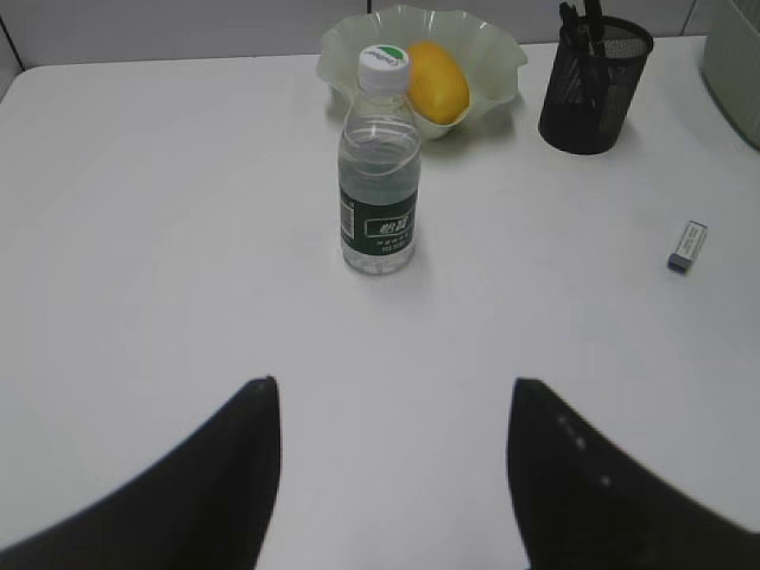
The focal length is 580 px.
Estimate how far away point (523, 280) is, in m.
0.461
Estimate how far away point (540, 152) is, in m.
0.571
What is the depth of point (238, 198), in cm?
51.7
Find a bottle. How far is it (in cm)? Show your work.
Position in the image: (378, 153)
Opposite edges: (339, 159), (419, 159)
Apparent size = 419 - 339 = 80 px
True size ≈ 5.5 cm
Distance = focal length × true size / apparent size = 580 × 5.5 / 80 = 39.9 cm
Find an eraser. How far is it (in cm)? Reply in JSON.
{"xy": [682, 258], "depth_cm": 46.7}
